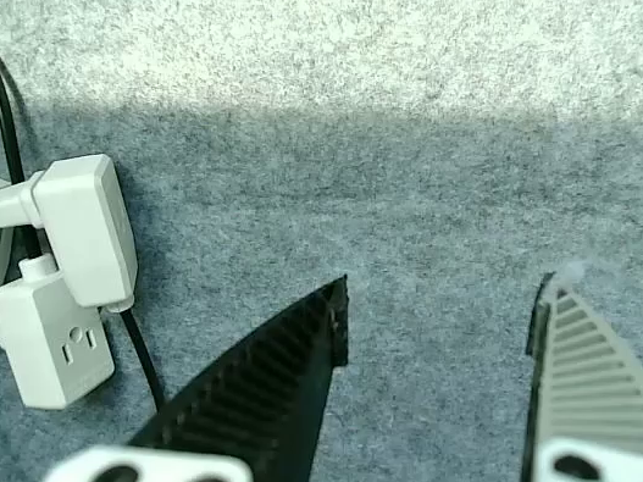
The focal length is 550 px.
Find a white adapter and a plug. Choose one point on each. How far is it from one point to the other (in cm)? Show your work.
White adapter: pixel (72, 200), depth ≈ 17.4 cm
Plug: pixel (53, 338), depth ≈ 19.6 cm
Difference across the image ≈ 5.2 cm
Depth difference = 19.6 - 17.4 = 2.2 cm
Distance = sqrt(difference across the image^2 + depth difference^2) = sqrt(5.2^2 + 2.2^2) = 5.6 cm
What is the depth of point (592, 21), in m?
0.178
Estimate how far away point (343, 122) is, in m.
0.193
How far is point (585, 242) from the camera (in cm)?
19.7
